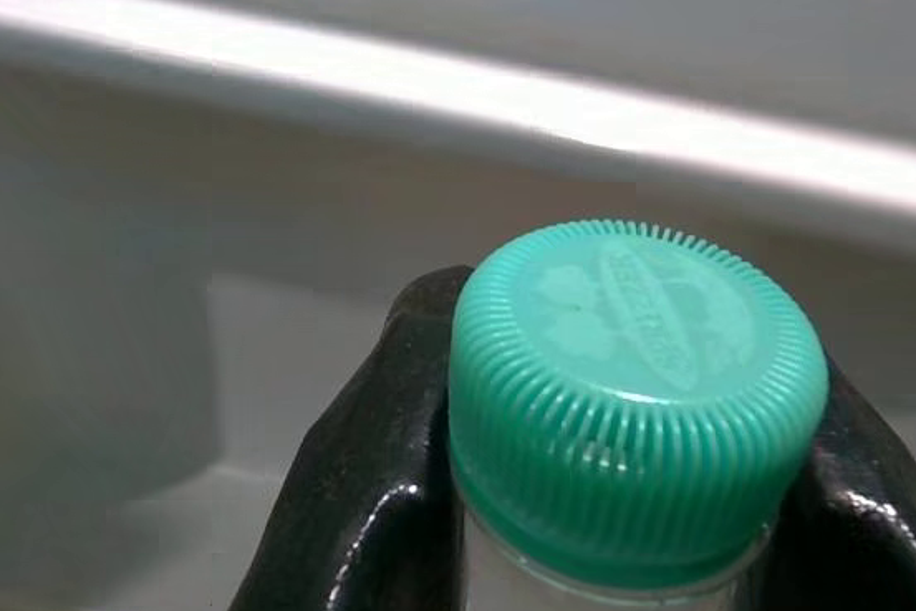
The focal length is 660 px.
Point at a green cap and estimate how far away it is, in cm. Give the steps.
Location: (638, 381)
Edge pixels: (453, 347), (801, 463)
Size in the image = √((801 − 453)² + (463 − 347)²) = 367 px
Real size ≈ 3.3 cm
Distance = focal length × real size ÷ size in the image = 660 × 3.3 ÷ 367 = 5.9 cm
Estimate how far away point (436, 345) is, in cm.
6.9
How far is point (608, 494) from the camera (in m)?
0.054
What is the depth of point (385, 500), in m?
0.056
